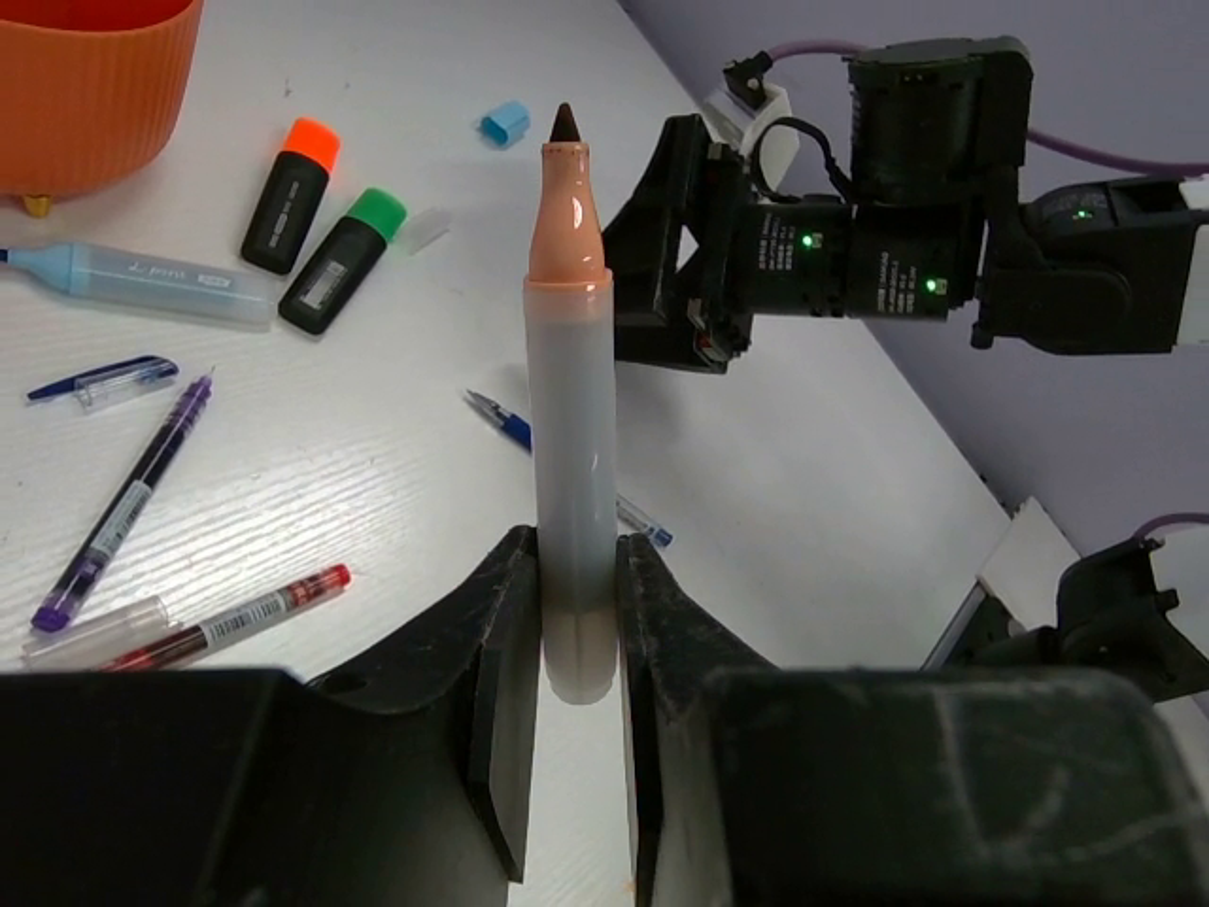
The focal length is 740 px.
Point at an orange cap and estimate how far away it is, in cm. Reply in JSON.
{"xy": [308, 140], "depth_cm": 39.3}
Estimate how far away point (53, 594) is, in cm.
23.9
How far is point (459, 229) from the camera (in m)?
0.451
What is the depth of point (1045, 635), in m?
0.468
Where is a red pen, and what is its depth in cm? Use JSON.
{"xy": [223, 628], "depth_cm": 26.0}
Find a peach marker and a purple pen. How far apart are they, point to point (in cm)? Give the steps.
Peach marker: pixel (569, 284), depth ≈ 10.8 cm
Purple pen: pixel (61, 605), depth ≈ 23.7 cm
Difference in the image plane ≈ 18.7 cm
Depth difference = 23.7 - 10.8 = 12.9 cm
Straight-line distance = sqrt(difference in the image plane^2 + depth difference^2) = sqrt(18.7^2 + 12.9^2) = 22.7 cm
